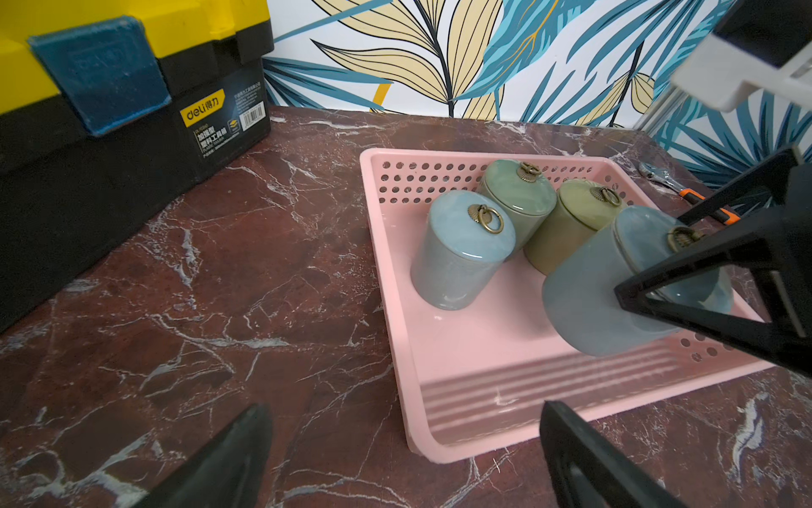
Q: Would moving right or moving left take the gripper away from the green canister near 588,207?
A: left
Q: Which horizontal side of the pink basket near 483,360 does the robot's hand occupy in the photo?
A: left
Q: From the camera's view, is my hand to the right of the blue tea canister near 469,240? (yes/no)
A: no
Q: To land on the green canister near 588,207, should the pink basket near 483,360 move up or down on screen?
A: up
Q: In the photo, compared with the pink basket near 483,360, is the blue tea canister near 469,240 down or up?
A: up
